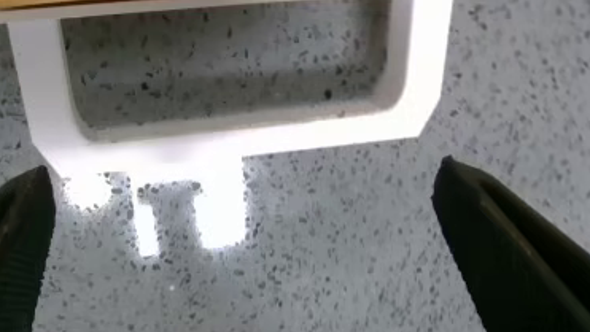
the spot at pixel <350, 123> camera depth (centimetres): 19.4
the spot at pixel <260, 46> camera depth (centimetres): 21.0
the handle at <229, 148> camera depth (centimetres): 18.1
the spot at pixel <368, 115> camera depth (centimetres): 19.6
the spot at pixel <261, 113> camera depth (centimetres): 21.6
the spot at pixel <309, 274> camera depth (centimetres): 25.1
